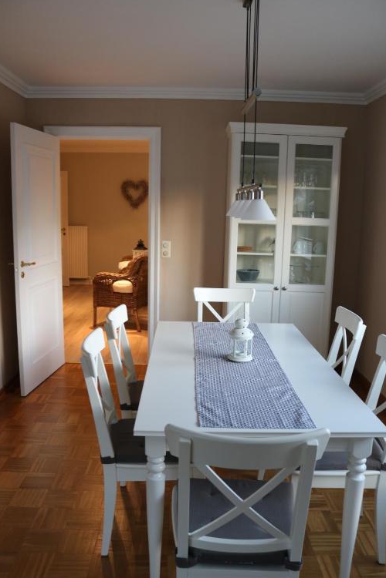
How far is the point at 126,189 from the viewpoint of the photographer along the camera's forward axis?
870 centimetres

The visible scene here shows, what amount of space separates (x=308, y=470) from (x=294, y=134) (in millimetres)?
3077

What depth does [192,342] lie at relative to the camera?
2661 mm

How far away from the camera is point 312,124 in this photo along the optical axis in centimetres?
413

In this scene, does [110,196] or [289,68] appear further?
[110,196]

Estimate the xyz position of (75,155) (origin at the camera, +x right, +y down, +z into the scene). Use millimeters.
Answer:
(-2109, -2400, 8703)

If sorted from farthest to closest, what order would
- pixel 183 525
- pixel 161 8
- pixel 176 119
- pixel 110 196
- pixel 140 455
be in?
pixel 110 196 → pixel 176 119 → pixel 161 8 → pixel 140 455 → pixel 183 525

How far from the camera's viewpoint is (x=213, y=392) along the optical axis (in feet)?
6.39

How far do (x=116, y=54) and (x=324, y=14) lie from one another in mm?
1388

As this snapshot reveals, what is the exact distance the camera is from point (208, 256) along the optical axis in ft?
14.1

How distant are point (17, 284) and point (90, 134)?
4.86 ft

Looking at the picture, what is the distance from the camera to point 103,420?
191cm

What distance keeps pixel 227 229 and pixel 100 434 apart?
2.63 m

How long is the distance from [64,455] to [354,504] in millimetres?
1755

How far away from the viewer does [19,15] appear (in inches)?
103

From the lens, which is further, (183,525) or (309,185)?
(309,185)

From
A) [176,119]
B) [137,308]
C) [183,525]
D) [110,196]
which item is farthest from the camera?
[110,196]

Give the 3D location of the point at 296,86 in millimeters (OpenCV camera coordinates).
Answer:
(831, -1621, 3883)

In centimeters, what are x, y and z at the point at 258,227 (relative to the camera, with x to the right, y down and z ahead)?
(54, -50, 399)

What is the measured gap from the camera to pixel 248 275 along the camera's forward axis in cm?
401

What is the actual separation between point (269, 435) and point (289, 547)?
0.34m

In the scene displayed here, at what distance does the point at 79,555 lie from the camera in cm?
206

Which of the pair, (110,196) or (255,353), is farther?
(110,196)
